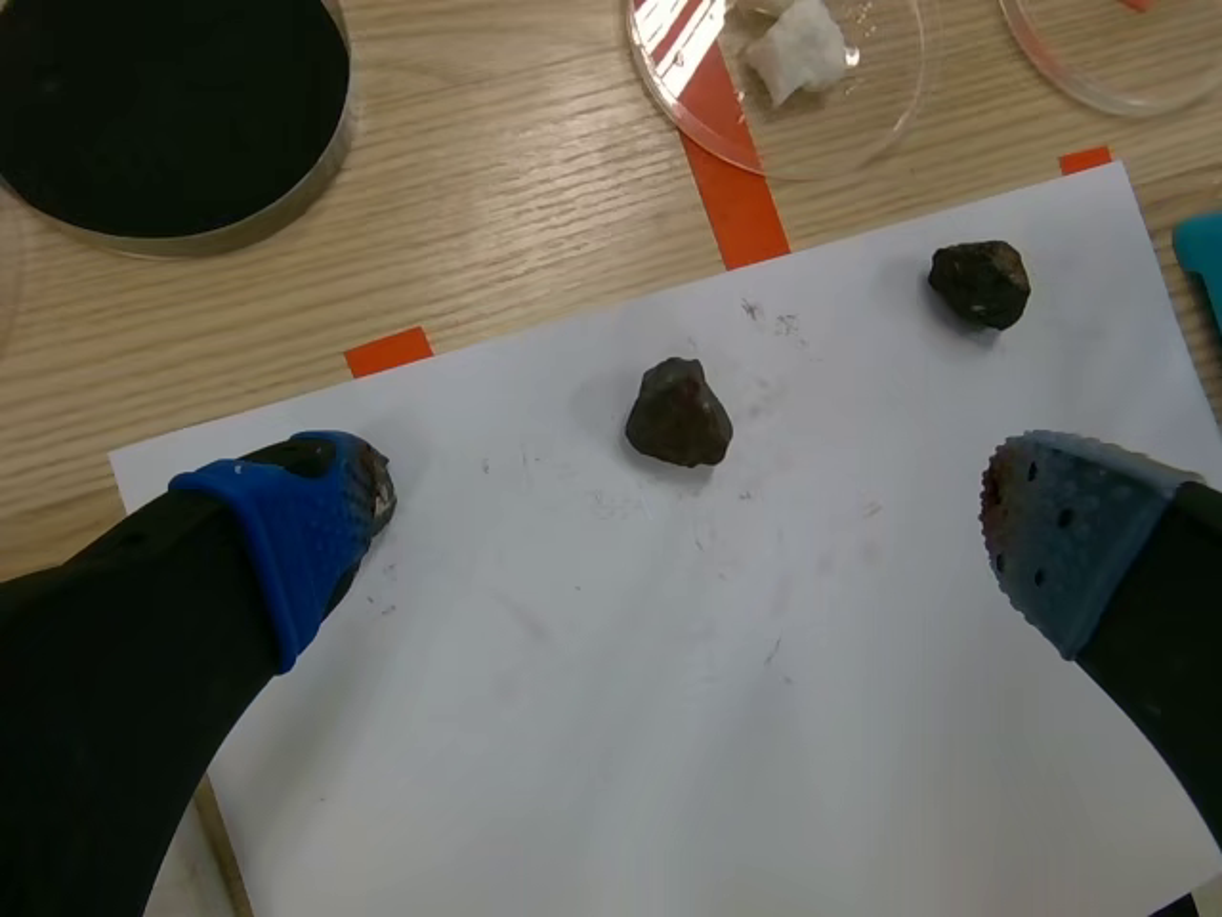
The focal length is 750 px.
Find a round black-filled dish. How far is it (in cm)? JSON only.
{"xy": [163, 96], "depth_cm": 17.7}
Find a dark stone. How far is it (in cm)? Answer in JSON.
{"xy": [678, 415], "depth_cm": 17.9}
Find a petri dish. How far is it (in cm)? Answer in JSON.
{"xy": [869, 115], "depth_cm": 21.8}
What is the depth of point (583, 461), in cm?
19.2
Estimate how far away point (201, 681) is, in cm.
7.8
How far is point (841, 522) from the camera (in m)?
0.204
